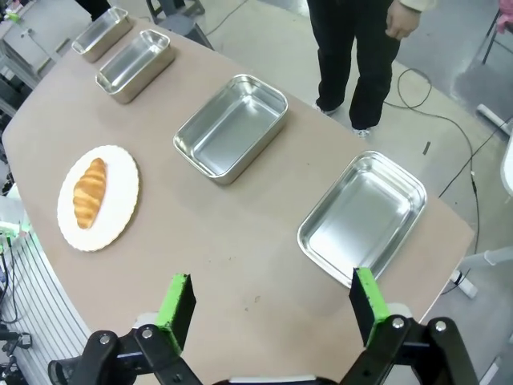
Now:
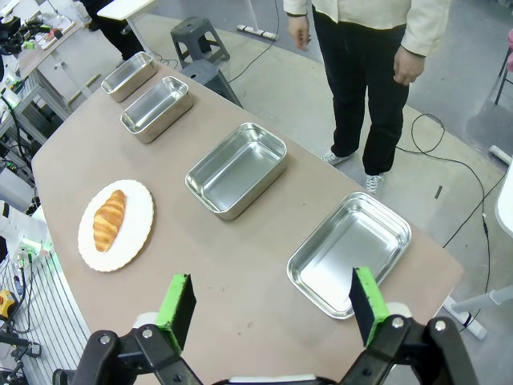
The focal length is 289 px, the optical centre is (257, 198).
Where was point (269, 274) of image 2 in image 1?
[275, 243]
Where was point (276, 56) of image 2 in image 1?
[254, 8]
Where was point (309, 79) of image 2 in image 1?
[289, 32]
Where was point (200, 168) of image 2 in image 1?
[190, 127]
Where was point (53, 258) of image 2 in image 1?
[33, 239]
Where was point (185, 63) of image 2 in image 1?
[158, 20]
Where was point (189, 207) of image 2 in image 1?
[179, 171]
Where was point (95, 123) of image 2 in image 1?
[67, 87]
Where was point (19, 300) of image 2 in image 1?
[3, 288]
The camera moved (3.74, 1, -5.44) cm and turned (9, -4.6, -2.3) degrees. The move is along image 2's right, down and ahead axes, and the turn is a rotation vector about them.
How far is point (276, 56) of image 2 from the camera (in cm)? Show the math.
In image 1: (254, 8)
Lens distortion: too large to triangulate
Depth by eye ~ 214.5 cm
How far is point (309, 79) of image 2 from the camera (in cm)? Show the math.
In image 1: (289, 32)
Lens distortion: too large to triangulate
Depth by eye ~ 193.0 cm
